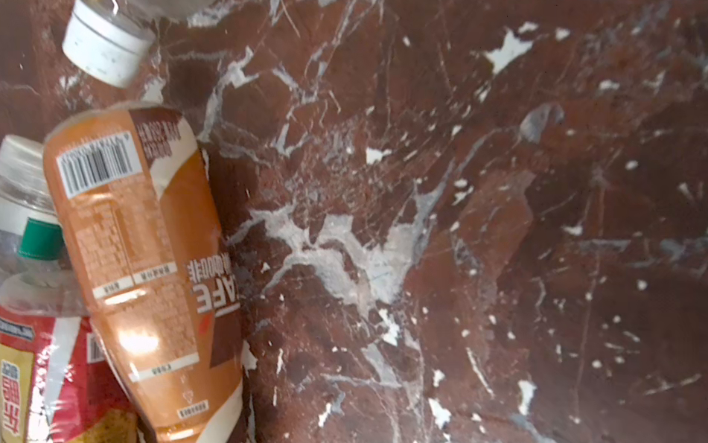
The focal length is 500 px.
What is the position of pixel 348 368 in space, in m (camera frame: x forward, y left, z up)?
(0.189, 0.003, -0.053)

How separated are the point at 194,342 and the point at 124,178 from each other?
0.191 feet

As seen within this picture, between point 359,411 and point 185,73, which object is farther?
point 185,73

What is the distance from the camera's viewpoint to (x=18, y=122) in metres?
0.28

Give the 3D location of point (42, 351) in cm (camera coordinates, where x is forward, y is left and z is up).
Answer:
(18.1, 12.5, -4.8)

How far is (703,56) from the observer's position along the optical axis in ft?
0.50

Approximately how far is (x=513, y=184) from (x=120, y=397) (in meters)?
0.18

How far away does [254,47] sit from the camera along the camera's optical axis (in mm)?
213

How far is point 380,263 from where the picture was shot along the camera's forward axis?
18.5 cm

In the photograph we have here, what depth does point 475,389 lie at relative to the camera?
169mm

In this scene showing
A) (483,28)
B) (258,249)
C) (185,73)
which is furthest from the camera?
(185,73)

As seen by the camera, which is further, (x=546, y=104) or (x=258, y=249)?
(x=258, y=249)

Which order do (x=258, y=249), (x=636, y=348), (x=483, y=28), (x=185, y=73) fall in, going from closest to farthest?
(x=636, y=348), (x=483, y=28), (x=258, y=249), (x=185, y=73)

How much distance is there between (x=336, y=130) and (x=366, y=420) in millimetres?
102

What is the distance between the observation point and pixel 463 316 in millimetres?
172

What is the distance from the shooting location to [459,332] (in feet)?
0.57

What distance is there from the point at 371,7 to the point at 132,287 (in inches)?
4.90

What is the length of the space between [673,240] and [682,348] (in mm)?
27

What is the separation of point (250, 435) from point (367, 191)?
0.356 ft

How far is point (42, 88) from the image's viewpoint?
27.5cm

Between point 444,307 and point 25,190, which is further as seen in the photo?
point 25,190

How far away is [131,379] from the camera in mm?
166

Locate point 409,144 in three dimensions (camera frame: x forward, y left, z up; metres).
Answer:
(0.183, -0.017, 0.024)
